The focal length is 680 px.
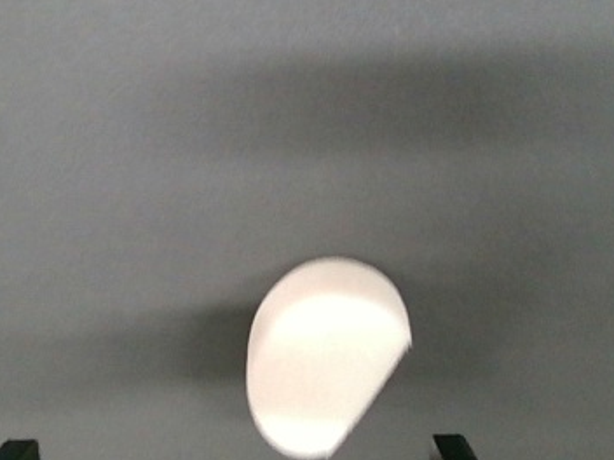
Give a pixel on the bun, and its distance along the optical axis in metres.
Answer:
[325, 358], 0.213 metres

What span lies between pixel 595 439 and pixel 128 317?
185mm

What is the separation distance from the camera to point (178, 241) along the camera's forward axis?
23.3 centimetres

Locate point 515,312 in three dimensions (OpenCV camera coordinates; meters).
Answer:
(0.075, 0.030, 0.246)

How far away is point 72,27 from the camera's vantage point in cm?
20.7

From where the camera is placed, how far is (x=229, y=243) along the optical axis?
0.234m

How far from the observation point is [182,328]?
245mm

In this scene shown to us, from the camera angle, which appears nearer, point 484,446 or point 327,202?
point 327,202

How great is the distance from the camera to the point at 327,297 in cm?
21.5

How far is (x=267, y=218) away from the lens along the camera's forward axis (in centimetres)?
23.1

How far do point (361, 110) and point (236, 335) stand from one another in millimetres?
93

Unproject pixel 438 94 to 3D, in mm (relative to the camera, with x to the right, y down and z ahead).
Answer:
(42, -43, 219)

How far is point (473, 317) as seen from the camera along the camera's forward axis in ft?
0.809

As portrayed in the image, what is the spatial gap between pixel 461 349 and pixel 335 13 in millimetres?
128

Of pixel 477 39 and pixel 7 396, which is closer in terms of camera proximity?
pixel 477 39

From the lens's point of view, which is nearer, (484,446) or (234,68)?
(234,68)

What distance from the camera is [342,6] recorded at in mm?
208

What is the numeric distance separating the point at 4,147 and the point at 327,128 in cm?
10.7
